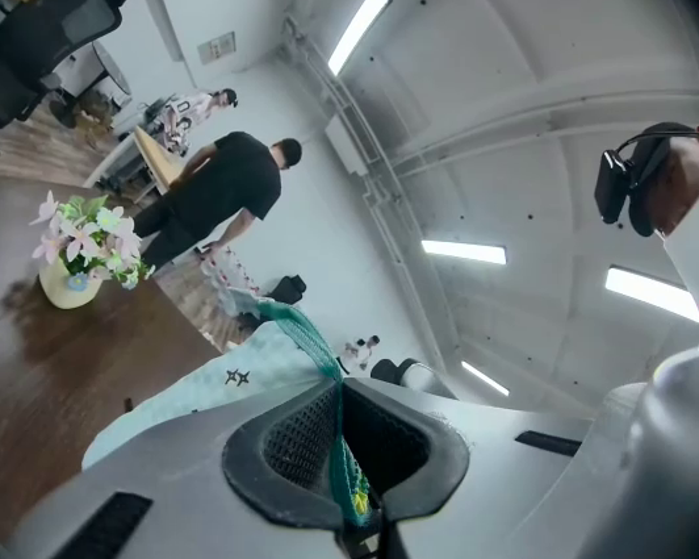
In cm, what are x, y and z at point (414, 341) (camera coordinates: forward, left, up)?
(492.4, -168.5, -158.4)

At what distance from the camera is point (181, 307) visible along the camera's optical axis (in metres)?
1.563

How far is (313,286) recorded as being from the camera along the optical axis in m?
3.527

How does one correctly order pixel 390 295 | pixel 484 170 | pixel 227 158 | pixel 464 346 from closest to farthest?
1. pixel 227 158
2. pixel 484 170
3. pixel 390 295
4. pixel 464 346

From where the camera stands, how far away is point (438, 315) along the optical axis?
15.687 ft

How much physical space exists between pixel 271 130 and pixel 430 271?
4173 millimetres

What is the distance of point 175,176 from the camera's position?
47.97 inches

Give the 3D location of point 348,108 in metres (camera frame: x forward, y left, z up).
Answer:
(2.305, -0.028, 2.401)

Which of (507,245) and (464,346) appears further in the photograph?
(464,346)

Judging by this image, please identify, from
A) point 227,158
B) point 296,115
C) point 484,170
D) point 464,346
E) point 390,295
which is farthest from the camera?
point 464,346

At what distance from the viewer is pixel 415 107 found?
6.808 ft

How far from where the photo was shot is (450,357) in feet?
17.386

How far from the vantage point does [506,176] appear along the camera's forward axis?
190.2 cm

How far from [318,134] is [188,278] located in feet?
10.074

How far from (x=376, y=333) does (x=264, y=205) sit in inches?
150.97

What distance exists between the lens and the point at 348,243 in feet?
11.995

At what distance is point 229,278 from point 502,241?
13.370 ft

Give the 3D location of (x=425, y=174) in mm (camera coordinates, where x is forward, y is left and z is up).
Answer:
(2887, -1214, 1666)

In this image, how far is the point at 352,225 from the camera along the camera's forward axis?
11.858 feet

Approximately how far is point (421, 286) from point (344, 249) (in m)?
1.969

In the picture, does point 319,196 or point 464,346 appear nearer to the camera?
point 319,196

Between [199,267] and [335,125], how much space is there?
9.655 feet

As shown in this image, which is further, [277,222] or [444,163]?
[277,222]
